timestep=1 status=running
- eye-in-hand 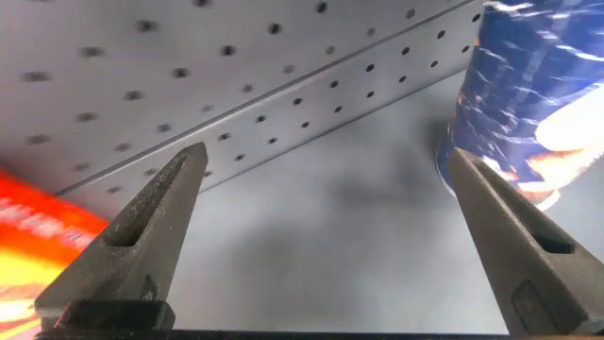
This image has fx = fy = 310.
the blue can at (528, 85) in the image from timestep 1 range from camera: 9.5 cm
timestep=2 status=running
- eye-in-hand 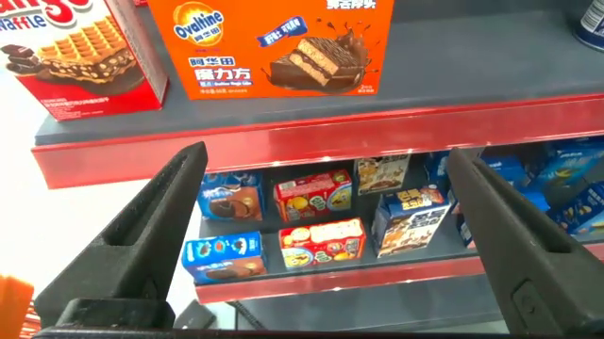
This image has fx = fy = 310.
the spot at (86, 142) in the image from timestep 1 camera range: 15.5 cm
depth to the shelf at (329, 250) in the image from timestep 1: 18.4 cm
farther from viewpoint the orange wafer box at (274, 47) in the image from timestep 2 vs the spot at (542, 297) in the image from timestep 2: The orange wafer box at (274, 47) in the image from timestep 2
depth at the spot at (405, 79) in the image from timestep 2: 28.2 cm
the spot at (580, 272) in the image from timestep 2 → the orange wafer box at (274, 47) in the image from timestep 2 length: 22.4 cm
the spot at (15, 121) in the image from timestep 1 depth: 13.3 cm
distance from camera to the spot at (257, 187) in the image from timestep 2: 58.6 cm
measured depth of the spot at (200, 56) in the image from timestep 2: 24.5 cm
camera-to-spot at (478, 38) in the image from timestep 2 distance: 32.2 cm
